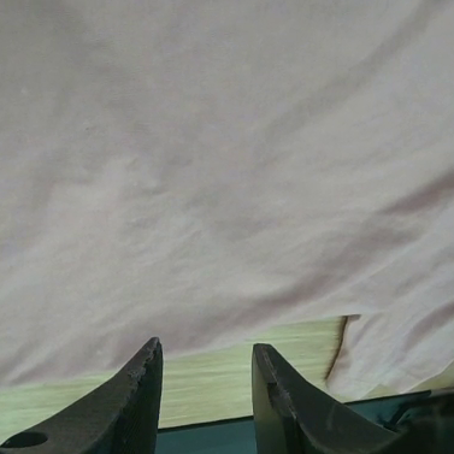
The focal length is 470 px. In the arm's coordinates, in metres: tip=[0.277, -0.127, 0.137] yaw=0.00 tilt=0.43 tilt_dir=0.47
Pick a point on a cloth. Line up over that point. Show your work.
Cloth: pixel (78, 177)
Going straight down, the gripper lands at: (117, 180)
Error right in the image ≈ -0.018 m
Error up in the image ≈ 0.005 m
Image right, in the arm's axes = (cos(yaw), sin(yaw)) = (cos(0.00), sin(0.00)) = (1.000, 0.000)
Image up, in the arm's axes = (-sin(yaw), cos(yaw)) = (0.000, 1.000)
Move = error right × image right + error up × image up = -0.018 × (1.000, 0.000) + 0.005 × (0.000, 1.000) = (-0.018, 0.005) m
Target = tip + move = (0.277, -0.127) + (-0.018, 0.005) = (0.259, -0.122) m
Distance to move = √((-0.018)² + 0.005²) = 0.019 m
Lined up before moving (within 0.02 m)? 0.019 < 0.02, so yes
